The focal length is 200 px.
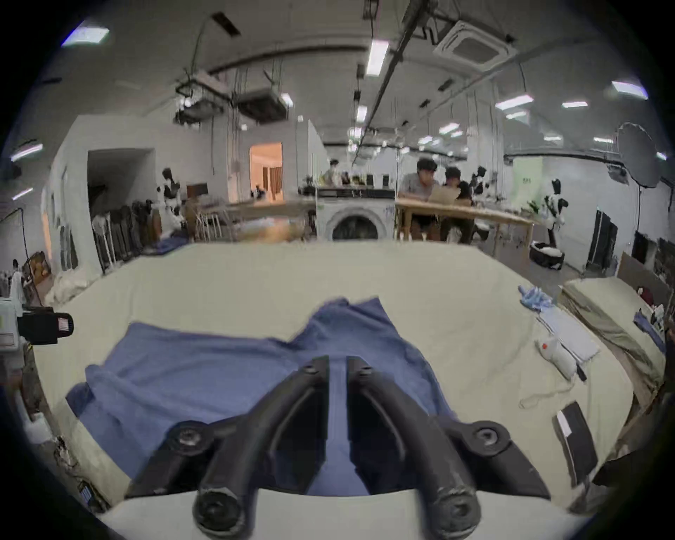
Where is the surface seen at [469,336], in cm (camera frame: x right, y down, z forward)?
(27.1, 13.7, 34.0)

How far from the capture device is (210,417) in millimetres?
184

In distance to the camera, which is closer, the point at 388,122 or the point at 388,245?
the point at 388,245

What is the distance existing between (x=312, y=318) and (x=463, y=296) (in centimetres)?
41.5

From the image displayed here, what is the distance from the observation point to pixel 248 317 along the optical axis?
0.408 metres

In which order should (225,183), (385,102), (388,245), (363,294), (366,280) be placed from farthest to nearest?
(385,102), (225,183), (388,245), (366,280), (363,294)

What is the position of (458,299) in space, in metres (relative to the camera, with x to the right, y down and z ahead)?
(0.326, 0.080, 0.473)

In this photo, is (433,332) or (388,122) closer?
(433,332)

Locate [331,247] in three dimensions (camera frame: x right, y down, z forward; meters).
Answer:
(-0.027, -0.104, 0.908)

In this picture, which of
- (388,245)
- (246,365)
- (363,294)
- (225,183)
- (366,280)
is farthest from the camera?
(225,183)

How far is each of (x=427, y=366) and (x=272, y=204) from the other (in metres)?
1.509

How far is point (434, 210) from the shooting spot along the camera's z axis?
138.9 centimetres

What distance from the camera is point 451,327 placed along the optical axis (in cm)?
37.4

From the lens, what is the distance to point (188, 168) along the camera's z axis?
3.960 metres

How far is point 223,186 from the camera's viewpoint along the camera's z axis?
16.353ft

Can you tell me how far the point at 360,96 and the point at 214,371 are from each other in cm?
880.5

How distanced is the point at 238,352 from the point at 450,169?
252.1 centimetres

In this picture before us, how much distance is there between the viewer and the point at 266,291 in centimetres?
51.9

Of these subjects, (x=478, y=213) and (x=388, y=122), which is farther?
(x=388, y=122)

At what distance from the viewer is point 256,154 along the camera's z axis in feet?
17.594

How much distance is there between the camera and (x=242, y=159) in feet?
17.307

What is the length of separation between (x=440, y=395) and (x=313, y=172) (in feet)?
23.068

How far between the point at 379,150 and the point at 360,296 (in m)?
8.066
